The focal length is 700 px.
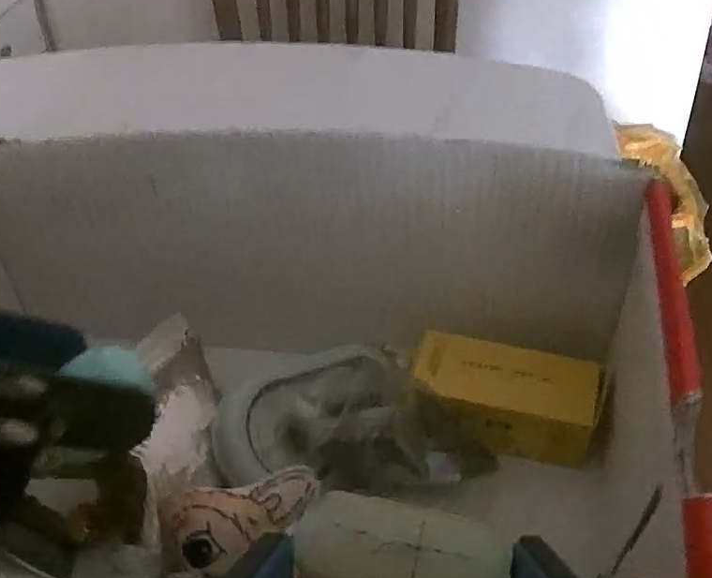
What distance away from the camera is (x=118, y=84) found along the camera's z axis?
53.7 centimetres

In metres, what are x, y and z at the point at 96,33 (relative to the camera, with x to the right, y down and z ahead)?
(-0.537, -0.541, 1.310)

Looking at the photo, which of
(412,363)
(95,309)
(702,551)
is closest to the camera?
(702,551)

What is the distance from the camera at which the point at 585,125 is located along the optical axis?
44.5 cm

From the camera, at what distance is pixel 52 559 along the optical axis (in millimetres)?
194

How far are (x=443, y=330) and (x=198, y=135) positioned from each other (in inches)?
4.81

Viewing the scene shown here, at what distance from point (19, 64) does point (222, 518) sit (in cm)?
57.8

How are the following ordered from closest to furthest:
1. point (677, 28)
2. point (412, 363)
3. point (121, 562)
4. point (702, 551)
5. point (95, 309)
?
point (702, 551) < point (121, 562) < point (412, 363) < point (95, 309) < point (677, 28)

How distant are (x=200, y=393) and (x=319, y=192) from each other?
84mm

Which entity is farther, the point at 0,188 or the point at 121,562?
the point at 0,188

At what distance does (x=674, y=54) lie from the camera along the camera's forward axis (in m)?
1.13

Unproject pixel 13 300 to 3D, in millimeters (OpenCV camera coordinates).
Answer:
(-165, 1, 309)

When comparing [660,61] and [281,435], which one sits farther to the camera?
[660,61]

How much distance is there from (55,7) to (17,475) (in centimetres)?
143.7

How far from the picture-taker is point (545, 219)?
23.4 centimetres

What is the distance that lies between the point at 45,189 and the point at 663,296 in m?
0.23

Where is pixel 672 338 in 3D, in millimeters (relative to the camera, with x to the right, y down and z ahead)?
(82, 11, 167)

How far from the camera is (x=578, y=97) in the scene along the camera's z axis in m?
0.47

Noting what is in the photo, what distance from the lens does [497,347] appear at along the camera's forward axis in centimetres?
25.9

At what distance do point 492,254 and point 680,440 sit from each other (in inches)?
4.51

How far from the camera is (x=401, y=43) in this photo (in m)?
1.19

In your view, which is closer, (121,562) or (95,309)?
(121,562)

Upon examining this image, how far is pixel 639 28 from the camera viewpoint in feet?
3.65
